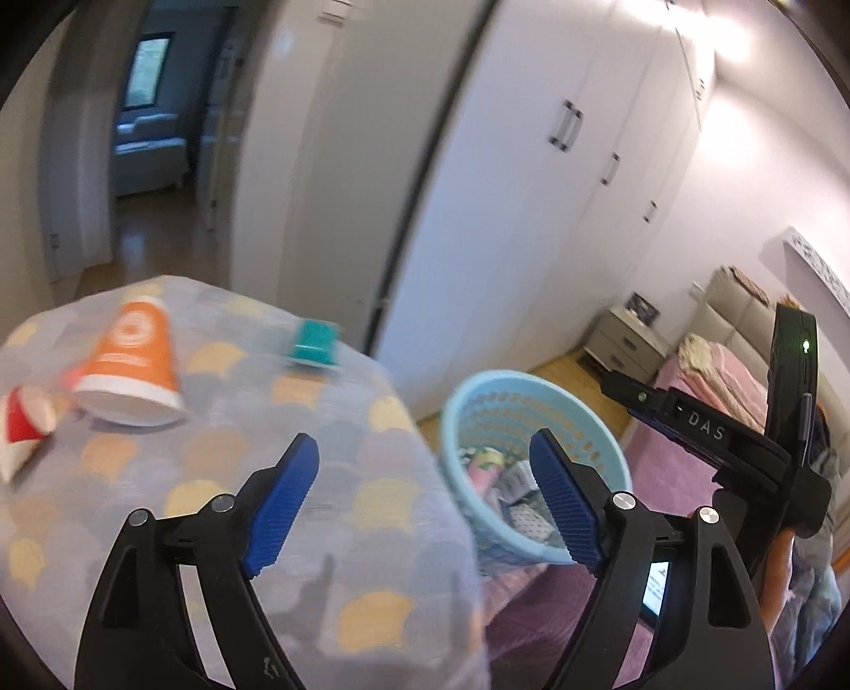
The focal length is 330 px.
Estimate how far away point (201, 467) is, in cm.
19.0
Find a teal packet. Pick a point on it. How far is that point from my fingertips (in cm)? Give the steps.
Where the fingertips would meet: pixel (425, 436), depth ~ 13.1 cm
Teal packet: pixel (314, 345), depth ~ 29.5 cm
Forward = object depth - fingertip depth = 29.5 - 13.1 = 16.4 cm
Right of the fingertips ~ -10.4 cm
Down from the fingertips ~ -4.0 cm
Straight-line distance = sqrt(forward**2 + right**2 + down**2) = sqrt(16.4**2 + (-10.4)**2 + (-4.0)**2) = 19.8 cm
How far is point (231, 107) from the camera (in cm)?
134.6
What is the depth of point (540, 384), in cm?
44.1
